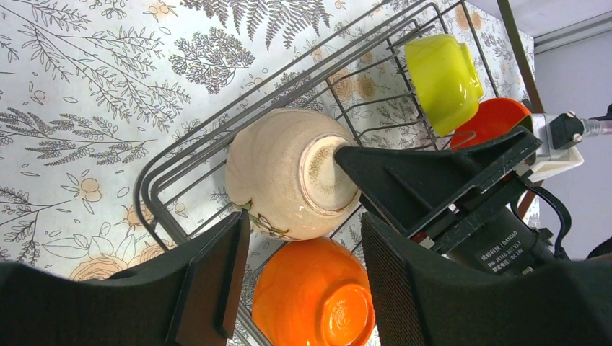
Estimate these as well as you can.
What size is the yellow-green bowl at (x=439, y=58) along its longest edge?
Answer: About 9.7 centimetres
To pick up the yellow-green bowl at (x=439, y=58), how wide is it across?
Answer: About 6.3 centimetres
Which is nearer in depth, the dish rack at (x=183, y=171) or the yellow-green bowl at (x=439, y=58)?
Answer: The dish rack
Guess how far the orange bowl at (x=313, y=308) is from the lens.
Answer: About 23.3 centimetres
